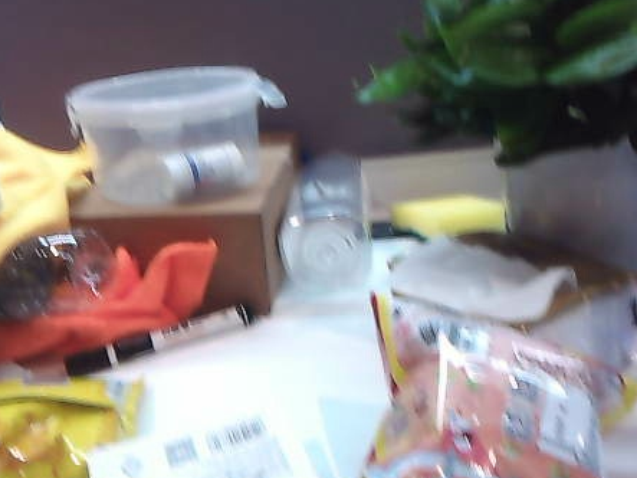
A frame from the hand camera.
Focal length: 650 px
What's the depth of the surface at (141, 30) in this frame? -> 70.7 cm.
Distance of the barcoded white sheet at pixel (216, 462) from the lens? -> 33.2 cm.
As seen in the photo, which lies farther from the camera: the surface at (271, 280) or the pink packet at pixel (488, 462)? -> The surface at (271, 280).
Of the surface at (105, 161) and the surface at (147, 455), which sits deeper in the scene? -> The surface at (105, 161).
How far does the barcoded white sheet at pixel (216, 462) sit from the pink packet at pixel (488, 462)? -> 14.5 cm.
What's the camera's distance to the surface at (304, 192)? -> 57.9 cm.
